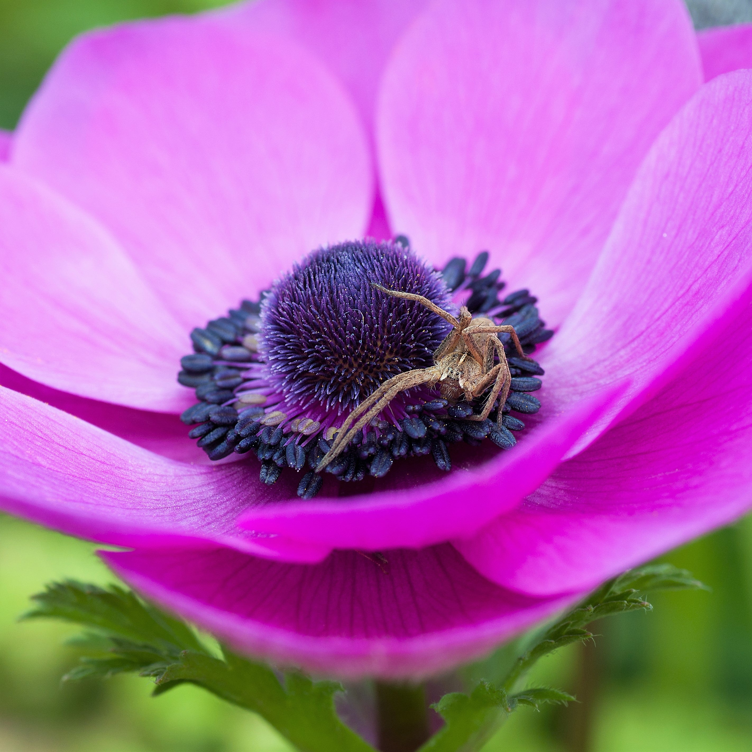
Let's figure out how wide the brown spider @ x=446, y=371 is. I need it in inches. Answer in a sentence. In reality, the brown spider @ x=446, y=371 is 0.5 inches wide.
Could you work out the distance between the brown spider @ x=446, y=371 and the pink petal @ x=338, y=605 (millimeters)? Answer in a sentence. distance from the brown spider @ x=446, y=371 to the pink petal @ x=338, y=605 is roughly 21 millimeters
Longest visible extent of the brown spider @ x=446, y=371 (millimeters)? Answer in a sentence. Judging from the image, the brown spider @ x=446, y=371 is about 18 millimeters long.
